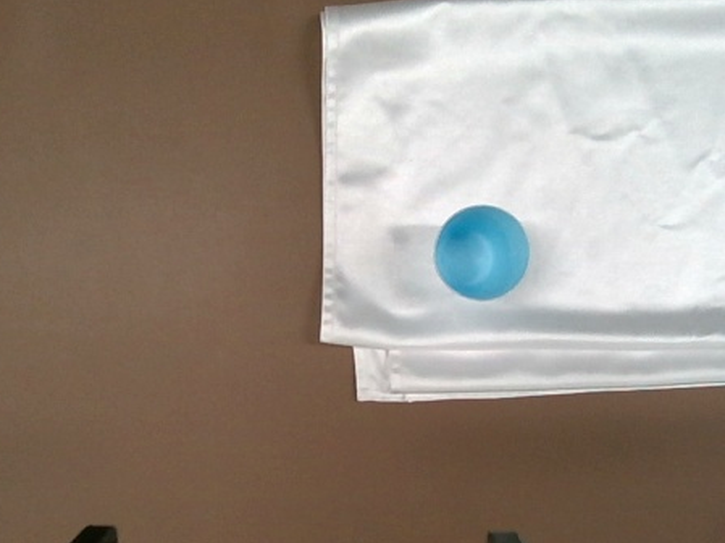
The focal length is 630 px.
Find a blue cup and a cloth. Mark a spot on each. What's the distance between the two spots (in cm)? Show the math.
Blue cup: at (483, 251), depth ≈ 48.3 cm
Cloth: at (662, 131), depth ≈ 56.4 cm
Gap in the image plane ≈ 21.7 cm
Depth gap = 56.4 - 48.3 = 8.1 cm
Straight-line distance = √(gap in the image plane² + depth gap²) = √(21.7² + 8.1²) = 23.2 cm
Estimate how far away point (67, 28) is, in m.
0.578
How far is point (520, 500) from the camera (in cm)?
58.4
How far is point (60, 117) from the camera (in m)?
0.582
